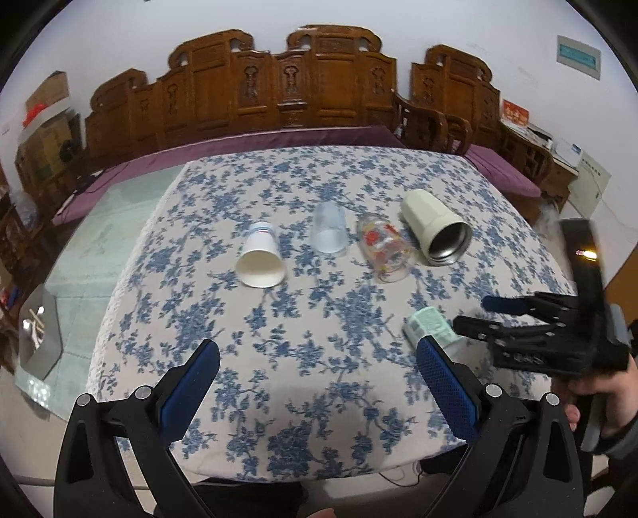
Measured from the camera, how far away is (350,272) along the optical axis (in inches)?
14.77

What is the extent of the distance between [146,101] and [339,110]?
1.198 m

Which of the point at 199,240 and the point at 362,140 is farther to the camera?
the point at 362,140

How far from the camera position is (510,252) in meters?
0.414

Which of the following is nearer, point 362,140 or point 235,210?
point 235,210

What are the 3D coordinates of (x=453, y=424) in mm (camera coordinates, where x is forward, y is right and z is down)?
(70, 52, 59)

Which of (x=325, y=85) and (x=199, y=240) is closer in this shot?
(x=199, y=240)

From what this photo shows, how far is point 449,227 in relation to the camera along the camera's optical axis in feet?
1.259

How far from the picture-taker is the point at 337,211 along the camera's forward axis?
38.9 centimetres

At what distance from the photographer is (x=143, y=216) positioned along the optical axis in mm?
494

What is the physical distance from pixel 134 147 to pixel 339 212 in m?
1.579

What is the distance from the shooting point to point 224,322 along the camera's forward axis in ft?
1.030

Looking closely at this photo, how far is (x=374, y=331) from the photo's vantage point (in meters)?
0.310

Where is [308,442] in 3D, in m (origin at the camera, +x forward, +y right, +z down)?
(0.218, -0.011, 0.186)

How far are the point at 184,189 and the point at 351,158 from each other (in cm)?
47.6

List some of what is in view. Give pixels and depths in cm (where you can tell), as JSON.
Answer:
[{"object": "clear plastic cup", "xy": [329, 233]}, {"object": "cream steel tumbler", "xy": [437, 233]}, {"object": "printed glass", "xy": [385, 247]}, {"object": "white paper cup", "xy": [261, 261], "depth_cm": 32.4}]

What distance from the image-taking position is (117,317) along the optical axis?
0.305 metres

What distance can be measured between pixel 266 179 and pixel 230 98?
951 millimetres
